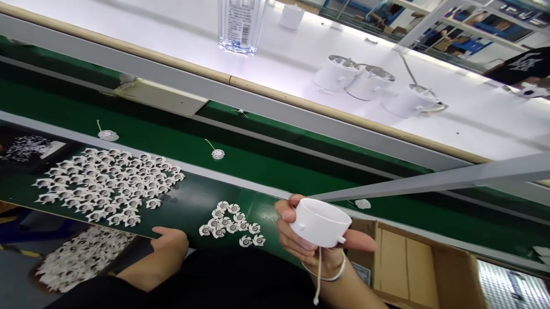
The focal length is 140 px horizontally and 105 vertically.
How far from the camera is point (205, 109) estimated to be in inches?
27.81

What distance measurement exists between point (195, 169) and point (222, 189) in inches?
6.04

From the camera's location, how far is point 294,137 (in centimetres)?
76.2

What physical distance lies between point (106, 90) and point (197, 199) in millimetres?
771

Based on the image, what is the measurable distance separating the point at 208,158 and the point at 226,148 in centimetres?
10.2

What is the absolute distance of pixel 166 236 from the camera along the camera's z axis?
0.399 m

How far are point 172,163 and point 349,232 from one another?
604mm

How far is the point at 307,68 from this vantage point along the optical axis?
248 millimetres

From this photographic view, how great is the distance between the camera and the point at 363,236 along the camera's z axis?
14.1 cm

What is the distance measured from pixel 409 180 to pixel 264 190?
1.401 ft

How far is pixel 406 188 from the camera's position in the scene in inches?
14.41

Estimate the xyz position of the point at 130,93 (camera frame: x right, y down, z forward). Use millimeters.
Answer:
(-703, -397, 615)

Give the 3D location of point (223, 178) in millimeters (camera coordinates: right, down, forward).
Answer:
(-212, 127, 562)

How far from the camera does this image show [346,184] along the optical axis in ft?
2.957

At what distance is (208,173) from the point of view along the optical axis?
552 mm

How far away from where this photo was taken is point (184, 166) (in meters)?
0.529

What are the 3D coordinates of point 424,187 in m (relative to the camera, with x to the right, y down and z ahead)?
(0.307, 0.092, 0.349)

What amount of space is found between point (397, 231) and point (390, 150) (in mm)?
592
